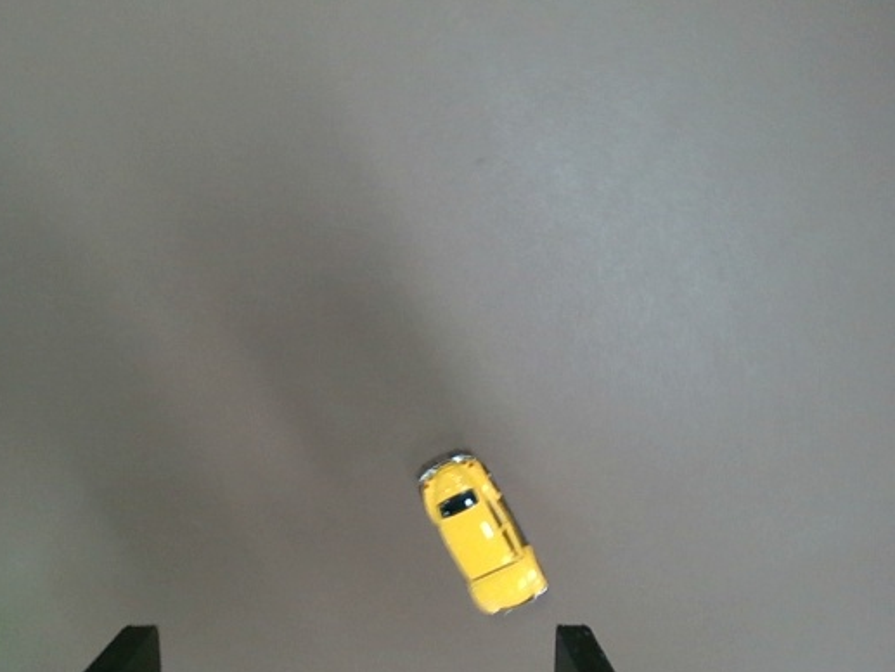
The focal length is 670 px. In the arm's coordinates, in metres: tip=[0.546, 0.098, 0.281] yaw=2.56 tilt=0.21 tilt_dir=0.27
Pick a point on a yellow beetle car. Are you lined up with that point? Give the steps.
Yellow beetle car: pixel (463, 503)
Where the gripper would land: (444, 377)
Offset right in the picture ≈ 0.013 m
Offset up in the picture ≈ -0.073 m
Picture right, in the arm's axes = (cos(yaw), sin(yaw)) = (cos(2.56), sin(2.56)) = (-0.836, 0.549)
Picture up, in the arm's axes = (-sin(yaw), cos(yaw)) = (-0.549, -0.836)
Move = offset right × picture right + offset up × picture up = 0.013 × (-0.836, 0.549) + (-0.073) × (-0.549, -0.836) = (0.029, 0.068) m
Goal = tip + move = (0.546, 0.098) + (0.029, 0.068) = (0.575, 0.166) m
Length of the move = √(0.029² + 0.068²) = 0.074 m
Lined up (within 0.02 m)? 0.074 ≥ 0.02, so no
